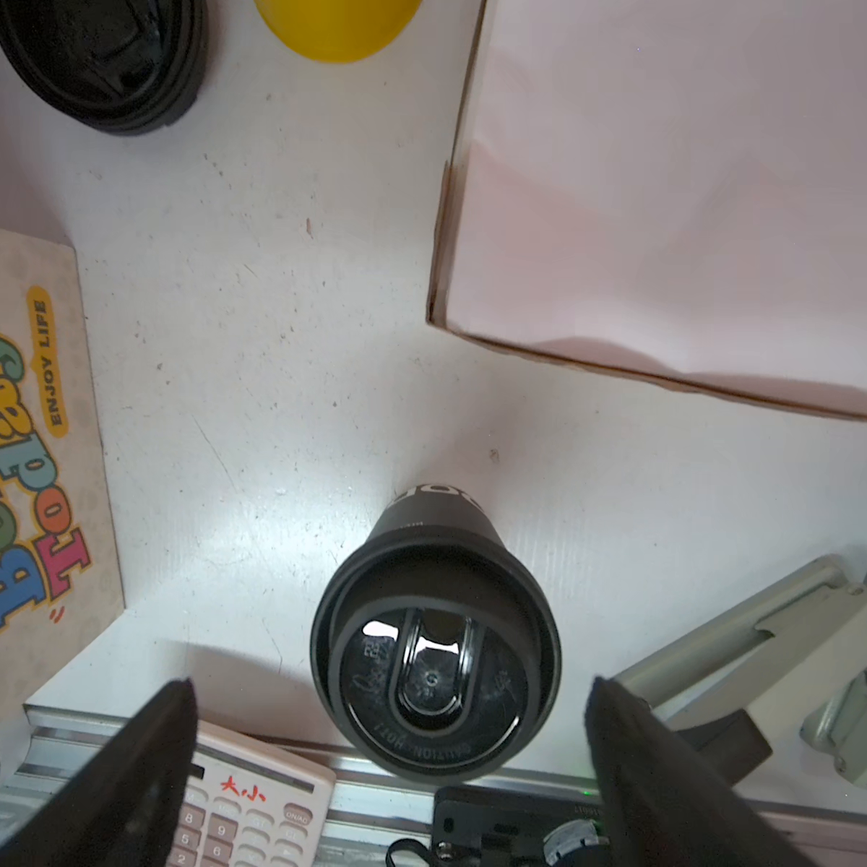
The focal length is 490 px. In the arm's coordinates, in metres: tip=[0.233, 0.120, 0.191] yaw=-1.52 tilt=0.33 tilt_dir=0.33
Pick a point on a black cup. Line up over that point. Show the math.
Black cup: pixel (435, 633)
Where the gripper would land: (412, 562)
Offset right in the image ≈ 0.009 m
Offset up in the image ≈ -0.021 m
Image right, in the arm's axes = (cos(yaw), sin(yaw)) = (cos(-1.52), sin(-1.52)) = (0.051, -0.999)
Image up, in the arm's axes = (-sin(yaw), cos(yaw)) = (0.999, 0.051)
Move = offset right * image right + offset up * image up = 0.009 * (0.051, -0.999) + (-0.021) * (0.999, 0.051) = (-0.021, -0.010) m
New position = tip + move = (0.233, 0.120) + (-0.021, -0.010) = (0.212, 0.110) m
Length of the move = sqrt((-0.021)^2 + (-0.010)^2) = 0.023 m
Lined up before moving (within 0.02 m)? 0.023 >= 0.02, so no
